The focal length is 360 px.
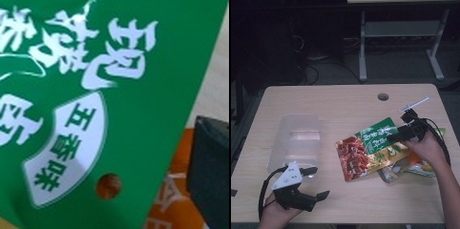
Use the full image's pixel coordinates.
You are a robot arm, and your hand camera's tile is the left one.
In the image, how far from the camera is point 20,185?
0.11 meters

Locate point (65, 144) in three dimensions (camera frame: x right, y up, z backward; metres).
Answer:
(-0.016, -0.010, -0.117)

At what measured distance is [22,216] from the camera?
0.371ft

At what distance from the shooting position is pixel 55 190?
4.47 inches

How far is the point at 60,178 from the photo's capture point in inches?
4.50

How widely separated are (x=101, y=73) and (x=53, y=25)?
23 mm

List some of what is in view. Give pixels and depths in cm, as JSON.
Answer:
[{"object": "green snack pouch", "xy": [48, 119], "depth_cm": 12.1}]

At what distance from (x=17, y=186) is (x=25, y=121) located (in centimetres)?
2.5

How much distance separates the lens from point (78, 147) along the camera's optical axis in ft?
0.38

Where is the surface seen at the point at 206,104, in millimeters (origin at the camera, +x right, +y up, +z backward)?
(42, 5, -177)

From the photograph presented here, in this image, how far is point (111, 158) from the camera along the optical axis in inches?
4.48

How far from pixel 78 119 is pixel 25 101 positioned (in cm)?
2.2

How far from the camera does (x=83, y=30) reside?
12.9 cm

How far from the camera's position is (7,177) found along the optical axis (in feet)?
0.35

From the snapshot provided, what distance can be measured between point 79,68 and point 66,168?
0.04 meters

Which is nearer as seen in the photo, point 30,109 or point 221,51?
point 30,109
